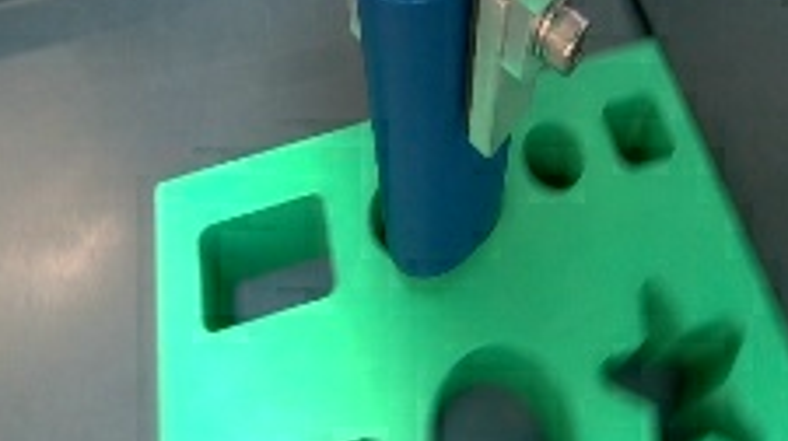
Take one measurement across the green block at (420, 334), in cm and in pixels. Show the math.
Physical span ≈ 24.0 cm
Edge pixels: (159, 334), (786, 334)
Apparent span = 786 - 159 = 627 px
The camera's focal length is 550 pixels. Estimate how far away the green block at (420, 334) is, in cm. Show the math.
Distance from the camera = focal length × physical span / apparent span = 550 × 24.0 / 627 = 21.1 cm
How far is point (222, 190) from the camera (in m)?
0.232
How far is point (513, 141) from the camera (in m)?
0.239
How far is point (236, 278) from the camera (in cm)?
26.3
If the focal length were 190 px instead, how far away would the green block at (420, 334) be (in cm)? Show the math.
Distance from the camera = focal length × physical span / apparent span = 190 × 24.0 / 627 = 7.3 cm
